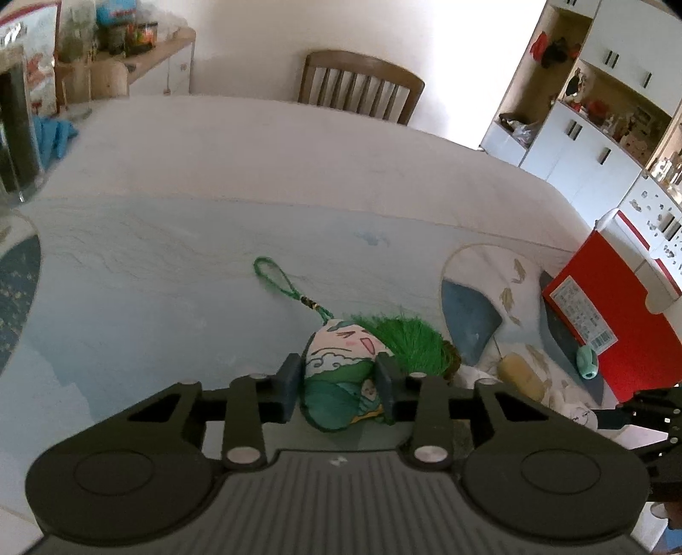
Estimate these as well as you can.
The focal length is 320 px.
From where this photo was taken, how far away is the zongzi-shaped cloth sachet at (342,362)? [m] That's 0.136m.
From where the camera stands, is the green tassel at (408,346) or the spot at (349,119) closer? The green tassel at (408,346).
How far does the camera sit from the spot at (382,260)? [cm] About 28.8cm from the camera.
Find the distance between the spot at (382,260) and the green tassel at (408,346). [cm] I'd say 10.7cm.
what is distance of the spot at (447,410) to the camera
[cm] About 7.8cm from the camera.
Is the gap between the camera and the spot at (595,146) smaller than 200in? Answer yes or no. Yes.
